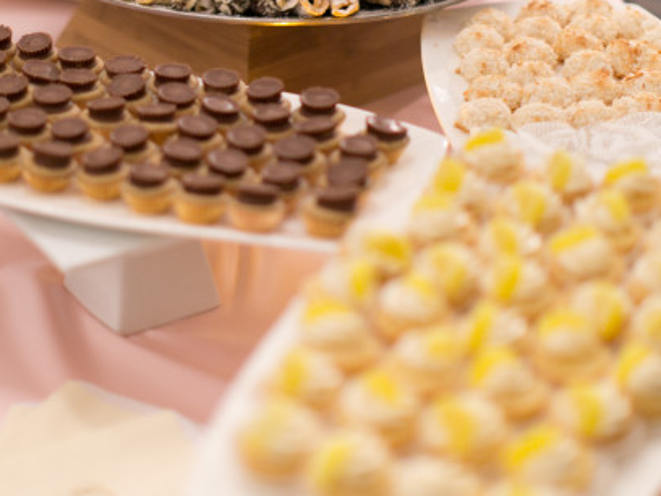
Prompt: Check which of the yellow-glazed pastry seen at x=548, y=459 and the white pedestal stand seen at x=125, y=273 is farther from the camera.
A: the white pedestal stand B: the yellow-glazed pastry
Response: A

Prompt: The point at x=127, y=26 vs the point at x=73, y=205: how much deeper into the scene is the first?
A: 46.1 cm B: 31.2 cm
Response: B

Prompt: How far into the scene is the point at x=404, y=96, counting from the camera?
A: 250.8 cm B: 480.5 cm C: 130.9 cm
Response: C

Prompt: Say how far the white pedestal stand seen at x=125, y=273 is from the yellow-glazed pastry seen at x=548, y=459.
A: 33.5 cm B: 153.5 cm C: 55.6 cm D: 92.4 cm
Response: A

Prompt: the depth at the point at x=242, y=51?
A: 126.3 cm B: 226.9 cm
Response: A

